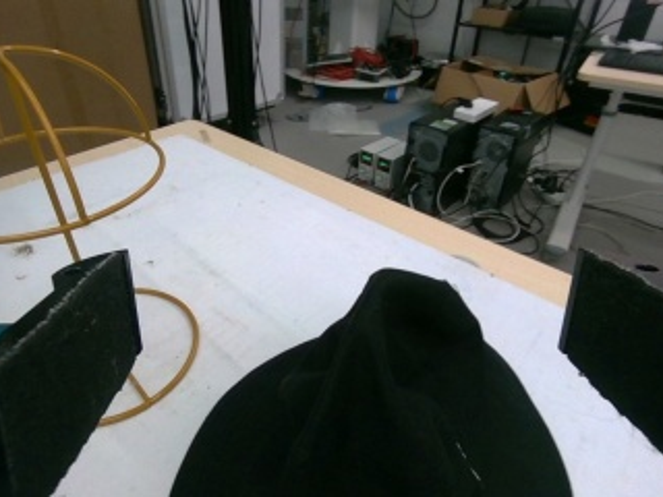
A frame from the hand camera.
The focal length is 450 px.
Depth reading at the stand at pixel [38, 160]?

27.8 cm

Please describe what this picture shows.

A black hat lies on a white-topped table between two dark gripper jaws, with a yellow wire stand to the left and electronic equipment, cables and a cardboard box in the background.

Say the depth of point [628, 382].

7.9 cm

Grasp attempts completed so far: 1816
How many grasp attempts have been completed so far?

1816 grasp attempts

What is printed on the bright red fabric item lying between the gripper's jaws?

The fabric item is black, not red.

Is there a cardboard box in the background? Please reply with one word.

Yes

